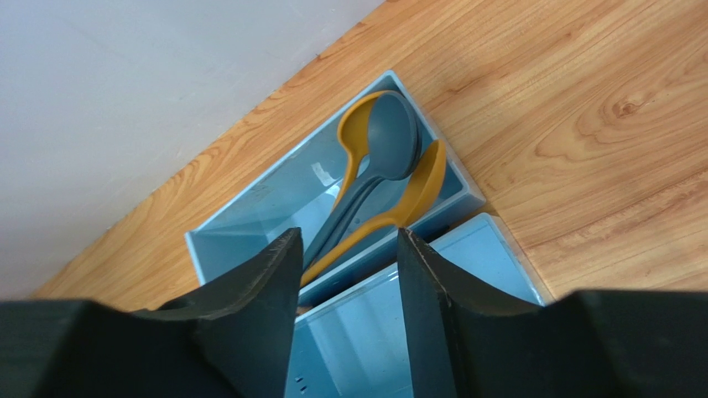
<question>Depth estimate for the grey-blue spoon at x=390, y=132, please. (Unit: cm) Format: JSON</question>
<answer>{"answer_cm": 17.9}</answer>
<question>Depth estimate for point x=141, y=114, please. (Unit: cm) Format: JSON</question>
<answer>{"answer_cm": 26.0}</answer>
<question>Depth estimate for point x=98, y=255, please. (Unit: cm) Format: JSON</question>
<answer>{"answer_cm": 40.7}</answer>
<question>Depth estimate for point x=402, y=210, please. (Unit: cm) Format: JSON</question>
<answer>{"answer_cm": 16.8}</answer>
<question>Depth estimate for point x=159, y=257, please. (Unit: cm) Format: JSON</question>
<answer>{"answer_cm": 35.8}</answer>
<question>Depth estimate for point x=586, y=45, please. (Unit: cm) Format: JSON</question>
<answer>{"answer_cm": 20.3}</answer>
